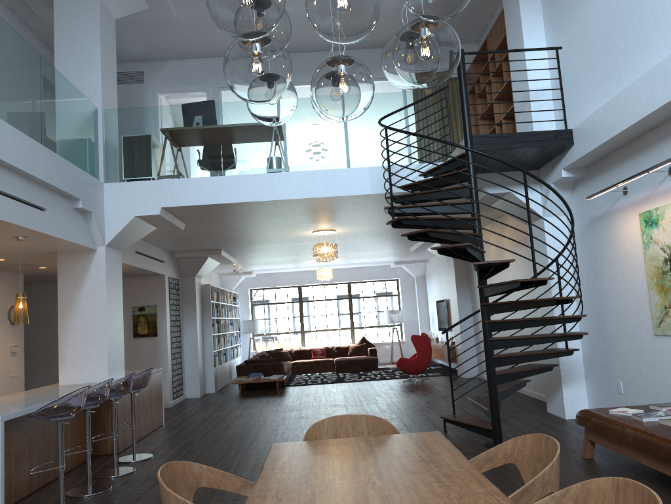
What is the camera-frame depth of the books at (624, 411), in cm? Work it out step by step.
Edge pixels: (609, 410), (642, 413)
True size across the line of sight ~ 29.1 cm
Apparent size = sqrt((642 - 609)**2 + (413 - 410)**2) = 33 px
Focal length ~ 580 px
Depth = focal length * true size / apparent size = 580 * 29.1 / 33 = 511.5 cm
